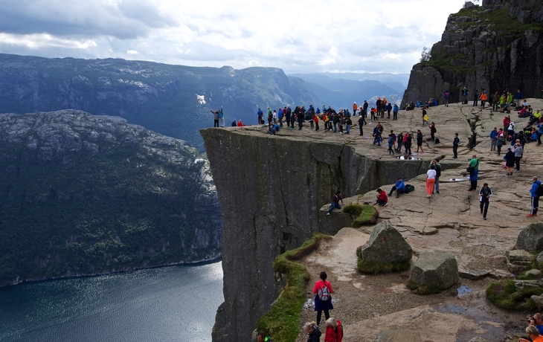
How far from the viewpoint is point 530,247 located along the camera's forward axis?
1864 cm

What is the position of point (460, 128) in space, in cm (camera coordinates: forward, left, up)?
(4650, -1895, 430)

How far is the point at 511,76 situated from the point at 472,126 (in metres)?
23.9

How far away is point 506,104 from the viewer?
5072 centimetres

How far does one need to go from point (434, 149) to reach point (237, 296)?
24.6 metres

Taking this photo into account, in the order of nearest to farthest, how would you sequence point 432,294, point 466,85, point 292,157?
point 432,294 < point 292,157 < point 466,85

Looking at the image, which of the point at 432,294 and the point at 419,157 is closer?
the point at 432,294

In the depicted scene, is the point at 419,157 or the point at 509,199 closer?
the point at 509,199

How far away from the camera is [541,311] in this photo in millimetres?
14078

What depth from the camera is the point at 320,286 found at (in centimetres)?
1500

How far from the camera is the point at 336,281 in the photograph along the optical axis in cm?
1830

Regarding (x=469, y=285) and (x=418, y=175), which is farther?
(x=418, y=175)

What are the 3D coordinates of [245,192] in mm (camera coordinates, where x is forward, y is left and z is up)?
(45938, 2621, -2104)

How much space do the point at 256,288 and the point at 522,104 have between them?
34.1 meters

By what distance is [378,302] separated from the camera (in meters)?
16.5

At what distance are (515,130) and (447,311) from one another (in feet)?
107

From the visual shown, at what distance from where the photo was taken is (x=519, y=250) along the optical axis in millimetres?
18375

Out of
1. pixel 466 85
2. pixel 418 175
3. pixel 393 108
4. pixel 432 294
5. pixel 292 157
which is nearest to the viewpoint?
pixel 432 294

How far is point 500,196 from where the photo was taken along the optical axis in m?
27.5

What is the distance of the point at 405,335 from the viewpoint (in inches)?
486

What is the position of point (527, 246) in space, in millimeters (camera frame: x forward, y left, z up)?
(18844, -10404, -3074)

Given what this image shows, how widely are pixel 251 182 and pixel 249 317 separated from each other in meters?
14.2

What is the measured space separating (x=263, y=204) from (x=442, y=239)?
2386 centimetres
